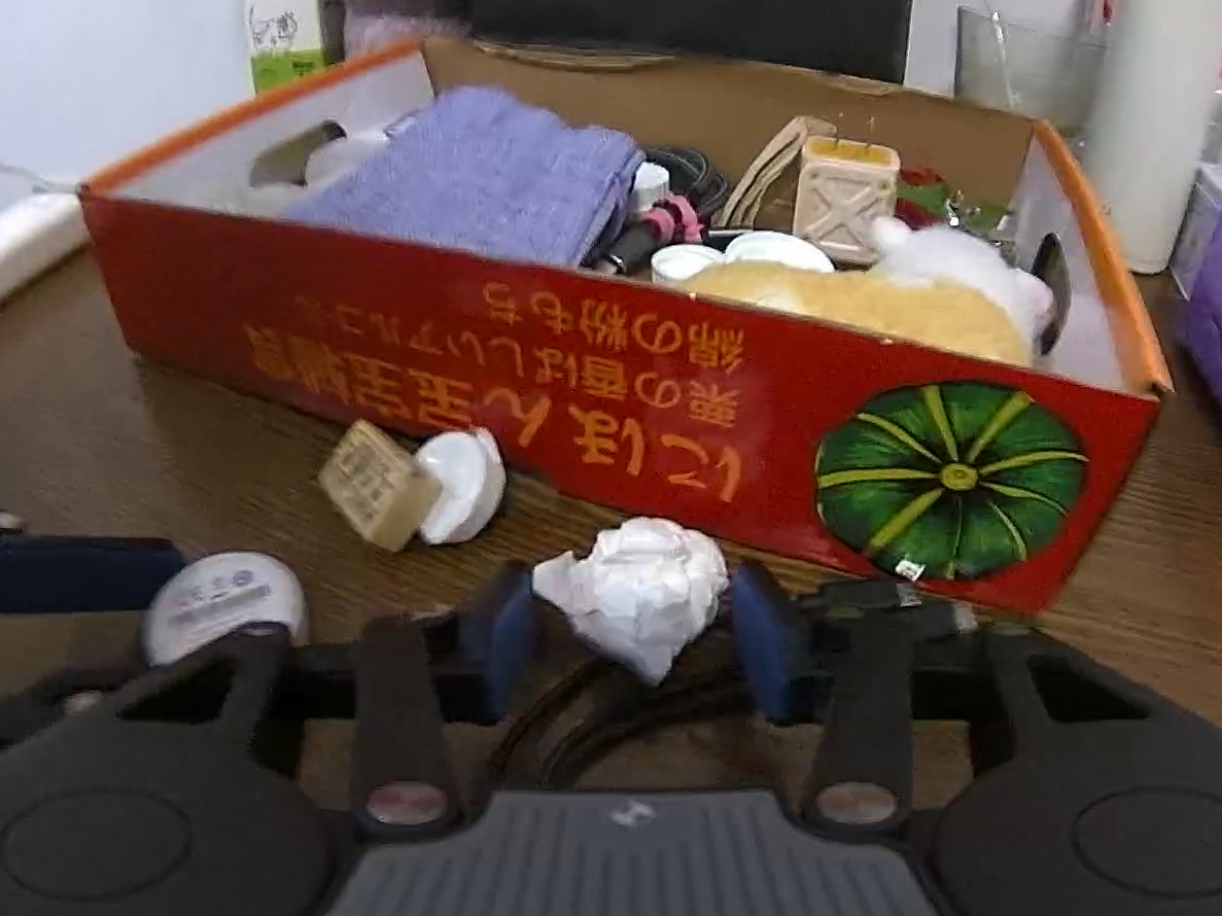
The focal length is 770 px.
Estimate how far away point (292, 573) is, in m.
0.164
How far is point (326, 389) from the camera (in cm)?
20.8
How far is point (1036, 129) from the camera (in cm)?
28.9
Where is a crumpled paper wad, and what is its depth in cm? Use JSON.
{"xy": [639, 582], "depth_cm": 13.5}
